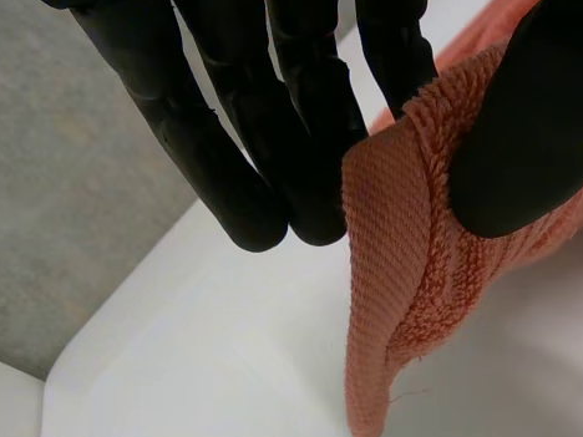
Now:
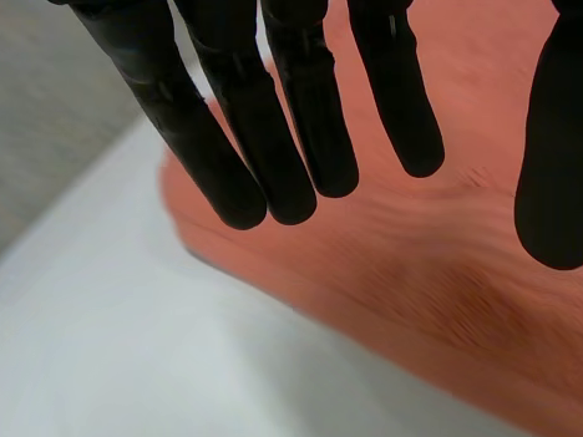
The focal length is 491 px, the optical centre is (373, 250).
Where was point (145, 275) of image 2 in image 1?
[190, 403]
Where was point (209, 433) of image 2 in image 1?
out of view
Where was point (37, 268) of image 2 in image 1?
[95, 367]
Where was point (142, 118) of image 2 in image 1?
[195, 201]
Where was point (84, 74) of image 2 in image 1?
[139, 164]
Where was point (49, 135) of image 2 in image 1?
[108, 225]
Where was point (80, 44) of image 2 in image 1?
[135, 136]
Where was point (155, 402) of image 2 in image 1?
out of view
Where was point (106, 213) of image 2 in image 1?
[158, 313]
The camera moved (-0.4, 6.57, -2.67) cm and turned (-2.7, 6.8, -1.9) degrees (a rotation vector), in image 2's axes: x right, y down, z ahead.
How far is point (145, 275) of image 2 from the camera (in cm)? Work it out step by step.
Match in image 1: (190, 403)
Lens distortion: small
With the camera's turn undone = (190, 403) rotated by (2.7, -6.8, 1.9) degrees = (118, 378)
Disparity in y = 378 - 275 = 103 px
Pixels from centre = 378 - 250 = 128 px
Depth = (focal length * move down - pixels from centre * move ahead) / disparity = (491 * 6.57 - 128 * (-2.67)) / 103 = (3225.87 - (-341.76)) / 103 = 3567.63 / 103 = 34.6 cm
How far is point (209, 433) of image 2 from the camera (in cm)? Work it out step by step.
Match in image 1: out of view, so can't triangulate
Estimated depth ~ 22.4 cm
